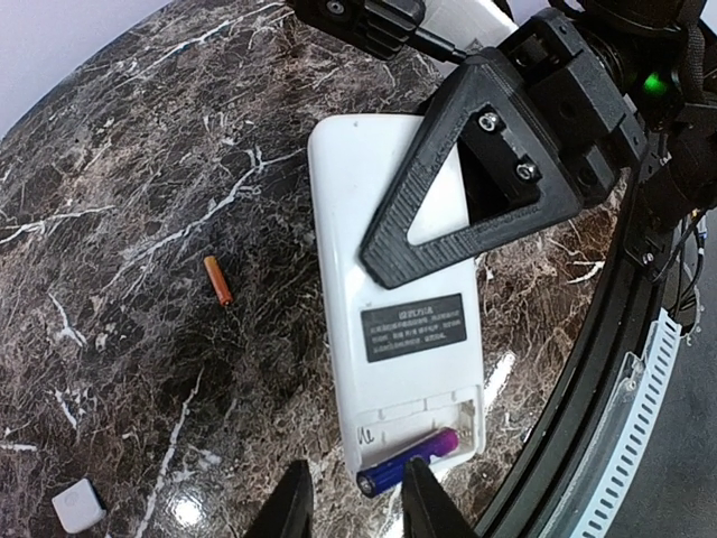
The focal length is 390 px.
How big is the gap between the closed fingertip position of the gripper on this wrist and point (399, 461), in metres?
0.032

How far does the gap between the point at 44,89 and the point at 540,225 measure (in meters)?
0.655

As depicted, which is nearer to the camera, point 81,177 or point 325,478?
point 325,478

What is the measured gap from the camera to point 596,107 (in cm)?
9.7

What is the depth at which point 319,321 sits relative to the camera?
295mm

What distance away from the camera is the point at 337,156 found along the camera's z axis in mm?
119

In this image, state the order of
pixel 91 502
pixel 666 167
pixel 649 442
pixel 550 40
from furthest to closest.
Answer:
pixel 666 167
pixel 649 442
pixel 91 502
pixel 550 40

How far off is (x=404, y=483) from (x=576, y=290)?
0.995 ft

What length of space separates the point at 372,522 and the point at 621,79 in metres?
0.316

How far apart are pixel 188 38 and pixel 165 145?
0.200m

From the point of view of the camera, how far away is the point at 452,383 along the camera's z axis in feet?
0.416

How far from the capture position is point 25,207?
1.046 feet

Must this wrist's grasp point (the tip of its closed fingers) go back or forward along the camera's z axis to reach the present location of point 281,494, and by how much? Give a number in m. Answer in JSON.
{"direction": "back", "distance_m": 0.019}

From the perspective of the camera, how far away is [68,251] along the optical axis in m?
0.304

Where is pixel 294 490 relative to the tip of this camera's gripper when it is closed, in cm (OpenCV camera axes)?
(-1.5, -0.6, -1.8)

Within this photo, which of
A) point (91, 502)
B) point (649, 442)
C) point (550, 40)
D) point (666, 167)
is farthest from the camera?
point (666, 167)

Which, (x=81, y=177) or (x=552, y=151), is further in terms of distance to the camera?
(x=81, y=177)

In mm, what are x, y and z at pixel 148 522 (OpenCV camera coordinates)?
(-155, 195, 225)

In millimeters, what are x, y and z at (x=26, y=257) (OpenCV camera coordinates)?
(-331, -14, 298)

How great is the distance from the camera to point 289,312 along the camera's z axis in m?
0.297

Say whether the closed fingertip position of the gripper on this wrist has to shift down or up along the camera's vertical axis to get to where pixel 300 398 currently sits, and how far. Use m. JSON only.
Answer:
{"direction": "down", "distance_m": 0.040}

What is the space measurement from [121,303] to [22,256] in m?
0.149

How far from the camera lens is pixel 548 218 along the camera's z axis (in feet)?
0.387

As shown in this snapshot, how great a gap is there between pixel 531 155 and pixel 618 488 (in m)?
0.323

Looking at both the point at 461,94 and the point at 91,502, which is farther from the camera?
the point at 91,502

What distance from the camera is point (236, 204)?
33.0 centimetres

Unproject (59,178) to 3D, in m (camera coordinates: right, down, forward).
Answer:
(-0.320, -0.101, 0.334)
